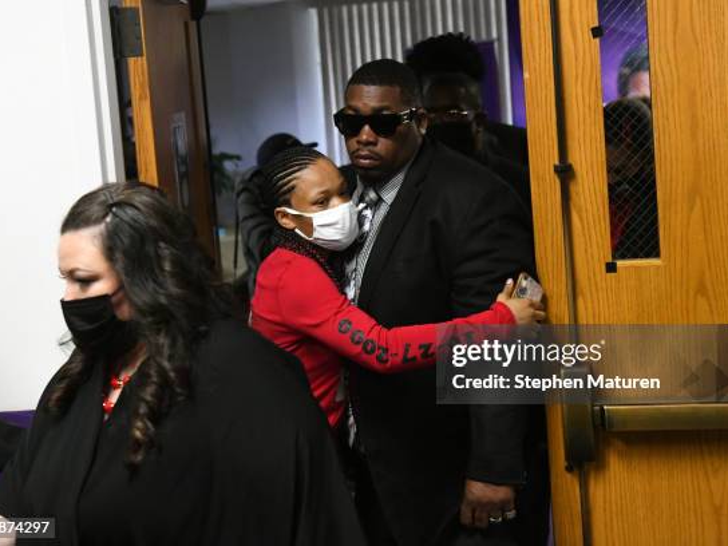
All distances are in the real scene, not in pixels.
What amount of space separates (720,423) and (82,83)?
1.85 meters

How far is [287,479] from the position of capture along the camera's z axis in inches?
83.1

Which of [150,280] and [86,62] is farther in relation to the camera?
[86,62]

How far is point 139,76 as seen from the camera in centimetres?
331

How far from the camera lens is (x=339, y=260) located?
3000 millimetres

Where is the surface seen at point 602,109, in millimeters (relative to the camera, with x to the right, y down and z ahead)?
(576, -395, 2907)

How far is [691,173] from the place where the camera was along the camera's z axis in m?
2.86

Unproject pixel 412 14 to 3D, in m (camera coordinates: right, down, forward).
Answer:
(0.39, -2.06, 9.58)

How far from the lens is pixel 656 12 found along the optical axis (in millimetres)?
2831

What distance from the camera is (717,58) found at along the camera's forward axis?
2817 millimetres

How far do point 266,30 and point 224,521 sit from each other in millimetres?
7965

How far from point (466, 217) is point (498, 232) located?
9 centimetres

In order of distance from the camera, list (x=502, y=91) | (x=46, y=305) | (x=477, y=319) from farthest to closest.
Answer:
(x=502, y=91), (x=46, y=305), (x=477, y=319)

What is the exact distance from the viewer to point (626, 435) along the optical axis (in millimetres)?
3010

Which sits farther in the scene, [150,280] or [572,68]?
[572,68]

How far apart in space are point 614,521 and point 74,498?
1.48 m

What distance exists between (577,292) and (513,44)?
4.16 m

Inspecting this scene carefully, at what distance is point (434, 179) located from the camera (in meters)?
3.00

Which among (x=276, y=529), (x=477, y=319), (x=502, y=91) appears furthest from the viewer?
(x=502, y=91)

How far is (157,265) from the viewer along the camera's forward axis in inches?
84.6

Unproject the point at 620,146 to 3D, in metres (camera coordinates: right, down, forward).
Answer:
(0.62, -0.31, 2.92)

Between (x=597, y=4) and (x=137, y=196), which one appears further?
(x=597, y=4)

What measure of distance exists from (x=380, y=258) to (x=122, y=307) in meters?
0.92
